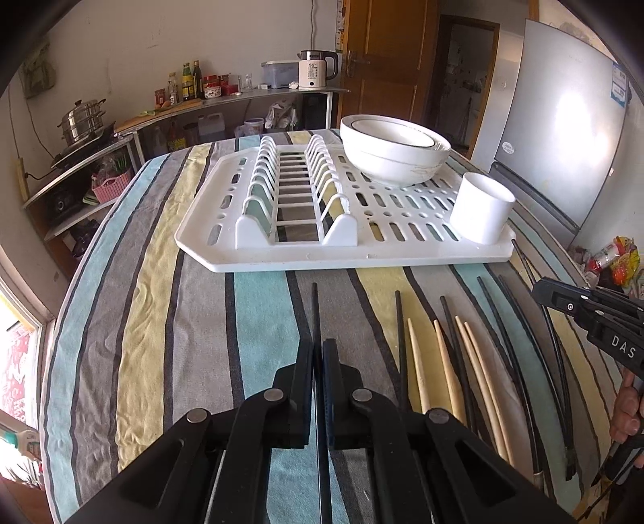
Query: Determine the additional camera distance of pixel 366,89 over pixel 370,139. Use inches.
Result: 36.5 inches.
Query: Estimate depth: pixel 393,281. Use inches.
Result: 8.2 inches.
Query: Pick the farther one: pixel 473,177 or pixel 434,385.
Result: Pixel 473,177.
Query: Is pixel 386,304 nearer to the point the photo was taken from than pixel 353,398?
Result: Nope.
